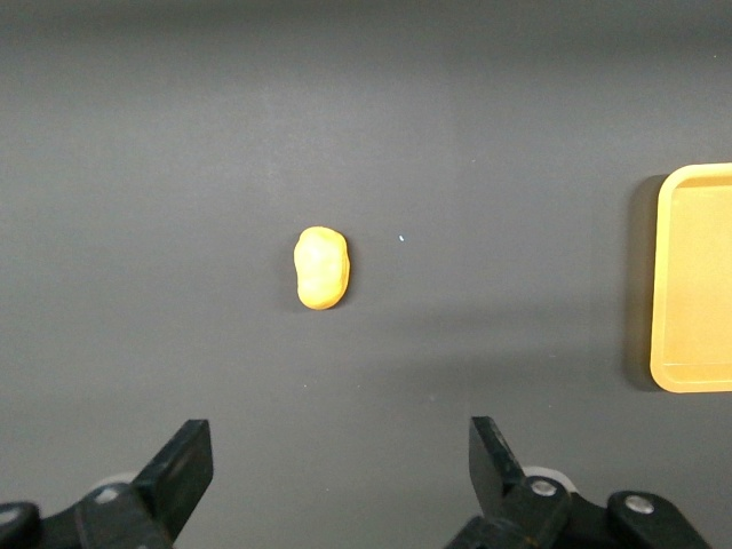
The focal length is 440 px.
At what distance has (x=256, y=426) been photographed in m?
0.567

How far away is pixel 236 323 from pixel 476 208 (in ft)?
1.059

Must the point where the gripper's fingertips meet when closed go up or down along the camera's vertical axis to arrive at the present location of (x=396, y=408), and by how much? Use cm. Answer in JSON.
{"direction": "down", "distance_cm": 10.1}

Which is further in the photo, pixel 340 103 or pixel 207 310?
pixel 207 310

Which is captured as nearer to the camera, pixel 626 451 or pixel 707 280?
pixel 707 280

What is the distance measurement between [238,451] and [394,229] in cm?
34.9

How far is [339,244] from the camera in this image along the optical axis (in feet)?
1.641

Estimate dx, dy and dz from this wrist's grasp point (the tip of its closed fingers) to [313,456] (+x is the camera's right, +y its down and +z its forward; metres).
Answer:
(-0.062, 0.167, 0.407)

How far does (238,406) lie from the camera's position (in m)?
0.564

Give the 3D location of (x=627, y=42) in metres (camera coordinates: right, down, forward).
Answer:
(0.289, -0.265, 0.492)

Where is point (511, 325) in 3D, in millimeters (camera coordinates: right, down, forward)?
(174, 56, 541)

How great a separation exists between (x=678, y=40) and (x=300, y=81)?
16.76 inches

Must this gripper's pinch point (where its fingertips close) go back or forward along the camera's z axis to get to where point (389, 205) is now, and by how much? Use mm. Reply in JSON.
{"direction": "forward", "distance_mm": 360}

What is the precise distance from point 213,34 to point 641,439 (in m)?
0.713

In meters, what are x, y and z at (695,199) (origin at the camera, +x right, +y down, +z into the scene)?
(0.377, -0.092, 0.508)

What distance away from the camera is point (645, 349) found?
1.773ft

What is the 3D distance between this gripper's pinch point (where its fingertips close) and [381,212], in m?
0.389

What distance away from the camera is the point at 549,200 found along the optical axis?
51.8 centimetres

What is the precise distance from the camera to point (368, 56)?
49.9cm

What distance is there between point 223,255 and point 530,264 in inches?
14.53

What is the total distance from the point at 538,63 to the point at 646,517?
517mm

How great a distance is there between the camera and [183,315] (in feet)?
1.797

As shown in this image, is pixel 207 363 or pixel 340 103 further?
pixel 207 363

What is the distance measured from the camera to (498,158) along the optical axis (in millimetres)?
512

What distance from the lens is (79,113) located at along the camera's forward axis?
1.688ft
